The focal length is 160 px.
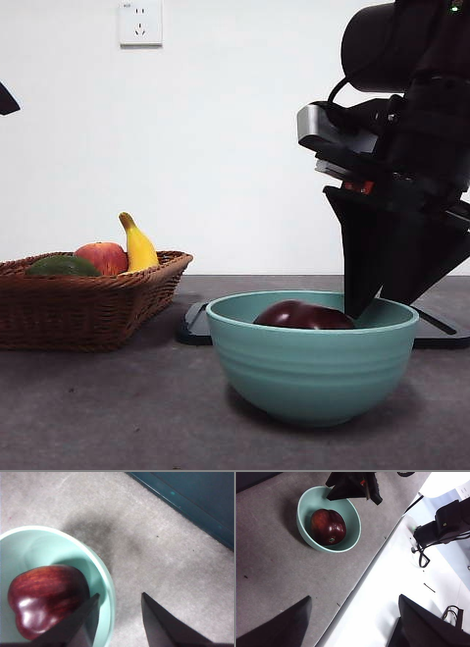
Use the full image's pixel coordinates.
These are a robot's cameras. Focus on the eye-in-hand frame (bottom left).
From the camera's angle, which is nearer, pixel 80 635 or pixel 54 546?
pixel 80 635

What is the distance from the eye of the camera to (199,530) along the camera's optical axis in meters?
0.147

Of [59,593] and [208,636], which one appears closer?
[59,593]

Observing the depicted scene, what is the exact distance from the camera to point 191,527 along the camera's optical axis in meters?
0.148

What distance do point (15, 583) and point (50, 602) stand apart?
34 mm

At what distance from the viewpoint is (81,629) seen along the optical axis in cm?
8.1

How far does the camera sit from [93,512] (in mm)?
164

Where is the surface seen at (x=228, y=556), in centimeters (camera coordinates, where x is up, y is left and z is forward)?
(0.3, -9.4, 14.4)

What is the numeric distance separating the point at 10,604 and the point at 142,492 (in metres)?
0.146

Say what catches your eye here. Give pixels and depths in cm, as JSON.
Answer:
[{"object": "plum", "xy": [47, 599], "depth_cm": 12.3}]

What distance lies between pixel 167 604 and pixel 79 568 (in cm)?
9.2

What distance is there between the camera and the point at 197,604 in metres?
0.153

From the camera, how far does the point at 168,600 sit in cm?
15.7

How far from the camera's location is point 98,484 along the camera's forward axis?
0.161m

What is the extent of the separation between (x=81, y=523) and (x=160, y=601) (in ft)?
0.360

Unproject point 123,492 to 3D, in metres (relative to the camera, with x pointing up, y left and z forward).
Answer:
(0.064, -0.003, 0.157)

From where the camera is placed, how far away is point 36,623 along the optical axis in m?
0.121
